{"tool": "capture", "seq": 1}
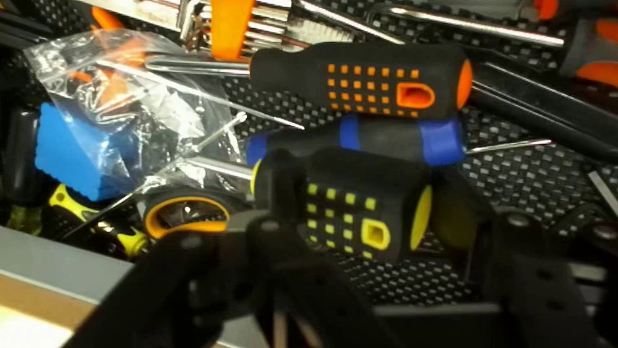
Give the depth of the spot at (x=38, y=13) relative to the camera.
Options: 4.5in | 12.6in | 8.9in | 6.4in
12.6in
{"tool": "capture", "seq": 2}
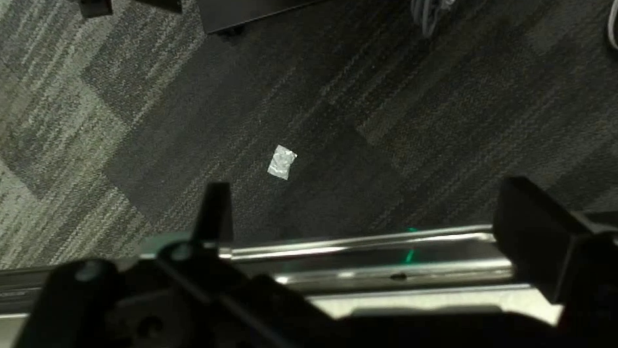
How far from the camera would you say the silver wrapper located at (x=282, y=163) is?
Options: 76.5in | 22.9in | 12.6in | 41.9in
41.9in
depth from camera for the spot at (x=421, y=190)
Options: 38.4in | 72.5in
38.4in
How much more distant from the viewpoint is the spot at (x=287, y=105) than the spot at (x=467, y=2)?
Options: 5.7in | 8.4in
5.7in
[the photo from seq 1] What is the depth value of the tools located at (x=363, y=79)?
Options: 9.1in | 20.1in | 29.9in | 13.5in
9.1in
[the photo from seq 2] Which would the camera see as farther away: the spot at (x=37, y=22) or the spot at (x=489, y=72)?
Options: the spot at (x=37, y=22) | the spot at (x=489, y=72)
the spot at (x=37, y=22)
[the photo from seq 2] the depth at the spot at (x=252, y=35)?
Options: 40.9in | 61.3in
40.9in
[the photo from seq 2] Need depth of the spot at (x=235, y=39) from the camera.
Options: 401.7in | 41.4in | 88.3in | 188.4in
41.4in
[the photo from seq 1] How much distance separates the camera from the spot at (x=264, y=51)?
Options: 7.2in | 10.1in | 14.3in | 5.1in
10.1in
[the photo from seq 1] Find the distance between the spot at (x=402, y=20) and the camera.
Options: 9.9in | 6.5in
9.9in
